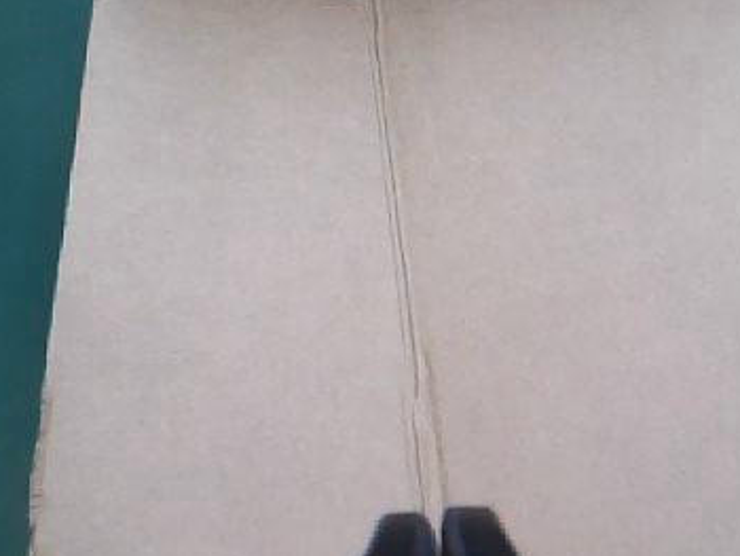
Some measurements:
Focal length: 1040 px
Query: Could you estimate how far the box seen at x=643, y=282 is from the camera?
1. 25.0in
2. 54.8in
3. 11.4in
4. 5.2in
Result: 3
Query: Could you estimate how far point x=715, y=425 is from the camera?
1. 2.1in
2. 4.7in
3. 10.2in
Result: 3
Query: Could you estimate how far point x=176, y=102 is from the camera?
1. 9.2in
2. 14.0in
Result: 2
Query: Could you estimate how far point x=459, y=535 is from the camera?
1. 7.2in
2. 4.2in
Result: 2
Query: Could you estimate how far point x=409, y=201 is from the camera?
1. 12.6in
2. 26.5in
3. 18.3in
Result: 1
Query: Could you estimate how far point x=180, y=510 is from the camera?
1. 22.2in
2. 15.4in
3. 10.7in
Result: 3
